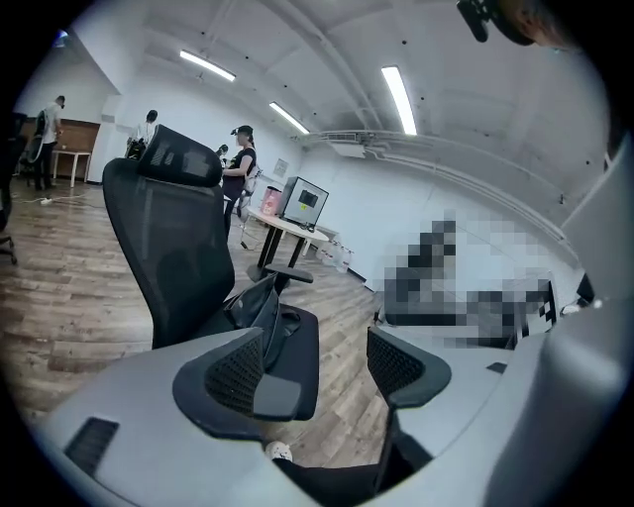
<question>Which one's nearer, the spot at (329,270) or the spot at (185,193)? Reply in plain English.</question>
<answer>Between the spot at (185,193) and the spot at (329,270), the nearer to the camera turns out to be the spot at (185,193).</answer>
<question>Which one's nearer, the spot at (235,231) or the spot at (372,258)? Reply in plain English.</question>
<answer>Between the spot at (372,258) and the spot at (235,231), the nearer to the camera turns out to be the spot at (235,231).</answer>
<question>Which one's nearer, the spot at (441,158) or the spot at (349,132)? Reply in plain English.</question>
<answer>Between the spot at (349,132) and the spot at (441,158), the nearer to the camera turns out to be the spot at (441,158).</answer>
